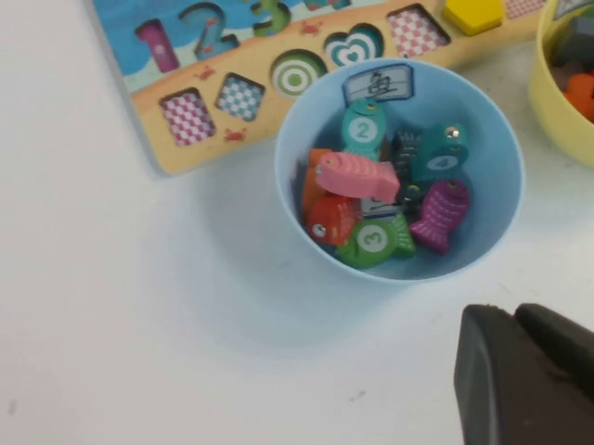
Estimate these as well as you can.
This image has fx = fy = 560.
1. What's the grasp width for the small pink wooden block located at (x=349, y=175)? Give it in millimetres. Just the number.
21
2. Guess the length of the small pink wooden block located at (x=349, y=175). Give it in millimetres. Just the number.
43
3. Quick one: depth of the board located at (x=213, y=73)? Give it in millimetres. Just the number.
319
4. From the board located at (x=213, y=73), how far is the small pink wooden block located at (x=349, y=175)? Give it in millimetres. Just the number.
107
